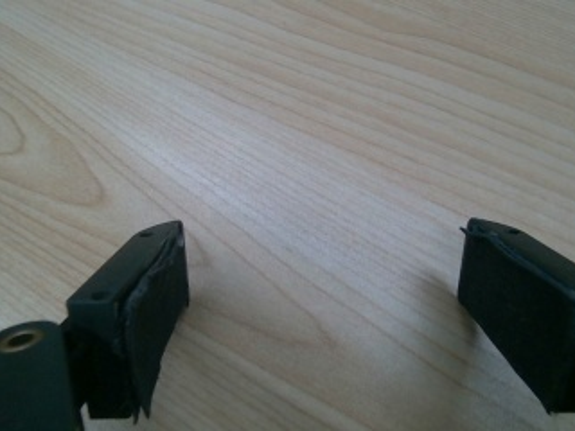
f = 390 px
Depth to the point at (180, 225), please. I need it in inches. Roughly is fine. About 4 in.
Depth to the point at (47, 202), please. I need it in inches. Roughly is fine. About 5 in.
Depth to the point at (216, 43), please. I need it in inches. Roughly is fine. About 6 in.
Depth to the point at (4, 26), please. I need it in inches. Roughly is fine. About 6 in.
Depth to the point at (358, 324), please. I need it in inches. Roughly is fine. About 4 in.
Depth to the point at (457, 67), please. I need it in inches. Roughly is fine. About 6 in.
